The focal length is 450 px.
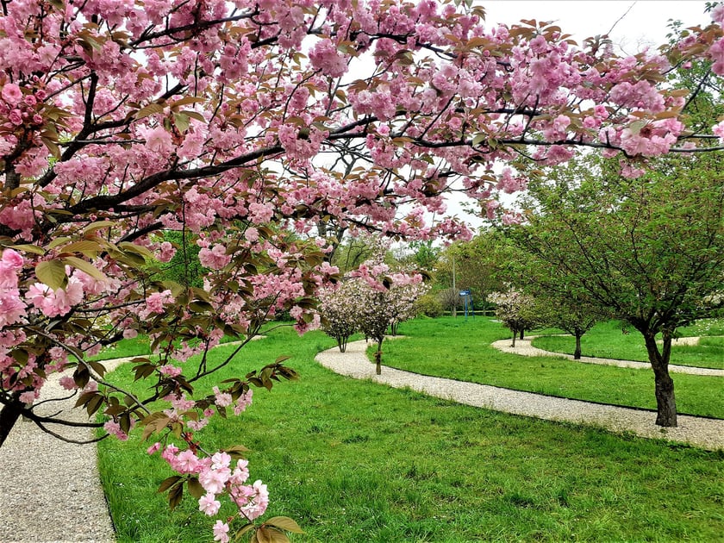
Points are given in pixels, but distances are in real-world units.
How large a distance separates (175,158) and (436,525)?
3.34m

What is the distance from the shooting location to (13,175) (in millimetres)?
1794

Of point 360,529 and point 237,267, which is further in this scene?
point 360,529

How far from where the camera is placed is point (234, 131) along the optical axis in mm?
2051

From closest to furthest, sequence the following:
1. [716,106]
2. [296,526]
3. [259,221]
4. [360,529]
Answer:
[296,526] → [259,221] → [360,529] → [716,106]

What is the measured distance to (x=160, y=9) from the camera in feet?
5.82

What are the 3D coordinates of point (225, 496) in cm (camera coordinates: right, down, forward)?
(-128, 211, 420)

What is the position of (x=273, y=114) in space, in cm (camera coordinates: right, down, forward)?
(-51, -91, 260)

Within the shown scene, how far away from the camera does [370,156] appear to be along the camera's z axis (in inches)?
97.5

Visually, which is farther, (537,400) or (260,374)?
(537,400)

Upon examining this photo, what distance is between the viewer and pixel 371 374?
1102 centimetres

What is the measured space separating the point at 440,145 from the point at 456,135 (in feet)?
0.94

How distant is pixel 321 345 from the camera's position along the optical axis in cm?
1706

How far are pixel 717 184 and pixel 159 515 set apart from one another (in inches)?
264

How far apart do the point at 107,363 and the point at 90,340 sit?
1238 cm

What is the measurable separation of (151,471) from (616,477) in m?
4.93

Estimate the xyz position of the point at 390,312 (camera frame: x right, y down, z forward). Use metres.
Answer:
(0.71, 1.00, 10.93)

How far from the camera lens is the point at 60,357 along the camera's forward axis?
7.57ft

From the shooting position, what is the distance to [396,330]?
23.3 metres

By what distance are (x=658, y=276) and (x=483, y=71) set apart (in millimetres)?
4317

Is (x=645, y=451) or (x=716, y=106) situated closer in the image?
(x=645, y=451)

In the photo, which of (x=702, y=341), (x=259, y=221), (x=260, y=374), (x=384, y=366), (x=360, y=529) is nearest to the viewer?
(x=260, y=374)

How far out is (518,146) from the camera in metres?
2.79
